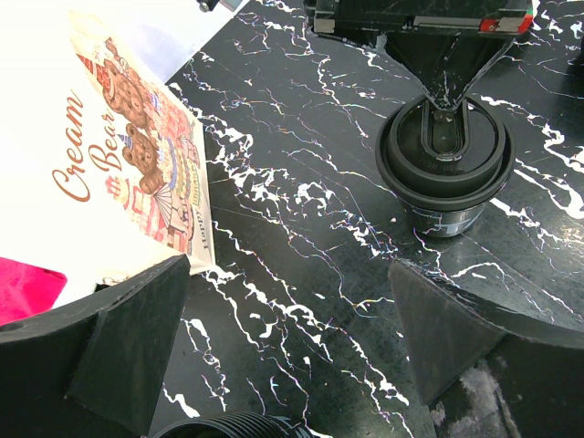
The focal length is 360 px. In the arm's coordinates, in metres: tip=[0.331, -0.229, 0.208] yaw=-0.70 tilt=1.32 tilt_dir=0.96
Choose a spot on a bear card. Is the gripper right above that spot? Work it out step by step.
Bear card: pixel (104, 178)
Where the gripper would land: (362, 333)
Error right in the image: about -0.161 m
Error up in the image: about 0.097 m
Image right, in the arm's axes = (cos(yaw), sin(yaw)) = (cos(-0.70), sin(-0.70)) = (0.765, -0.644)
Image up, in the arm's axes = (-sin(yaw), cos(yaw)) = (0.644, 0.765)
Move = error right * image right + error up * image up = -0.161 * (0.765, -0.644) + 0.097 * (0.644, 0.765) = (-0.061, 0.178) m
Goal = tip + move = (0.331, -0.229) + (-0.061, 0.178) = (0.270, -0.051) m
Length of the move = sqrt((-0.061)^2 + 0.178^2) = 0.188 m
Lined up (within 0.02 m)? 0.188 >= 0.02, so no
